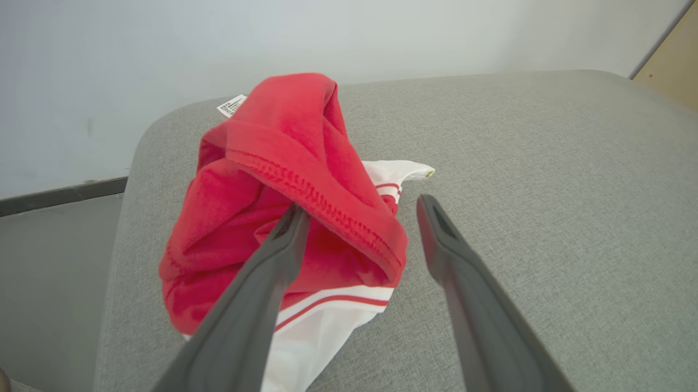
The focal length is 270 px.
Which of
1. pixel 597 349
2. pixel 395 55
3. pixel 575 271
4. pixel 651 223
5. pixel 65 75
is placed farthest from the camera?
pixel 395 55

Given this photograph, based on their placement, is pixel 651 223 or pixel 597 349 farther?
pixel 651 223

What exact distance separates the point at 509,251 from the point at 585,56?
3.247ft

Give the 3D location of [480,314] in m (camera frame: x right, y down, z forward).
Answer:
(0.033, 0.024, 0.067)

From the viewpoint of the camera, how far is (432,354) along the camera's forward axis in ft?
0.563

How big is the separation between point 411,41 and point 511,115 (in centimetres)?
38.0

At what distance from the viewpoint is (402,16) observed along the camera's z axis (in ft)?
1.899

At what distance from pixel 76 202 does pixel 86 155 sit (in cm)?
16.1

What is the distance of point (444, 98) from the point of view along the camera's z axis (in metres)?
0.398

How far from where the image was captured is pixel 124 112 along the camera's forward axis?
21.89 inches

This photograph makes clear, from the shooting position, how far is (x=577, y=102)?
415mm

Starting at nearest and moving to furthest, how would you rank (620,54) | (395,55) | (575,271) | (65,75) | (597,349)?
(597,349)
(575,271)
(65,75)
(395,55)
(620,54)

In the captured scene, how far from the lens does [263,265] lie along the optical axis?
0.256 ft

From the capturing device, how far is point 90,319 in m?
0.532

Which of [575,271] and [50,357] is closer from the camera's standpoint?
[575,271]

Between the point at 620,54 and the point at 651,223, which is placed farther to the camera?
the point at 620,54

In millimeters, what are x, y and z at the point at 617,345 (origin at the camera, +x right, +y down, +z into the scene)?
(193, 93, 185)

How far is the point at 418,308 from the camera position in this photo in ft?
0.611

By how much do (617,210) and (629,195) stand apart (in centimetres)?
3.9

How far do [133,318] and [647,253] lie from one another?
16.44 inches

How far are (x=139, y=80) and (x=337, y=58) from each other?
41.1cm

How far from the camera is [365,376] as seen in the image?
0.515 feet

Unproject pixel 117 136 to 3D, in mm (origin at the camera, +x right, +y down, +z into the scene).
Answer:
(-516, -179, 587)
